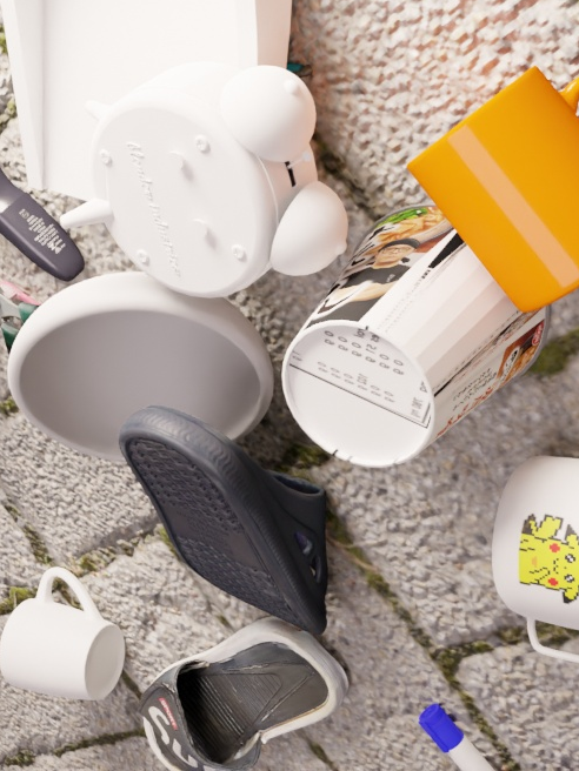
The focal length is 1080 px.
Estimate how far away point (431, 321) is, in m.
0.536
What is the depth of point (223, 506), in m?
0.707
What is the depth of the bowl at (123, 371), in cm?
73.4
